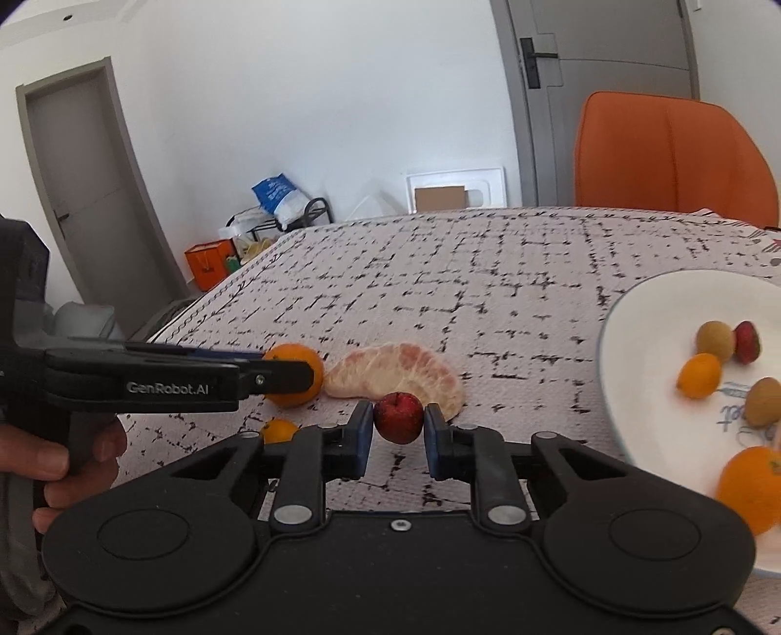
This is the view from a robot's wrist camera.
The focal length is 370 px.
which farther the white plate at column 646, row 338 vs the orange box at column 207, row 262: orange box
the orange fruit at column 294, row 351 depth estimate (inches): 8.4
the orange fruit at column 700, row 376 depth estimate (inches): 5.4
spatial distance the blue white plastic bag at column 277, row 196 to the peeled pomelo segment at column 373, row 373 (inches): 71.1
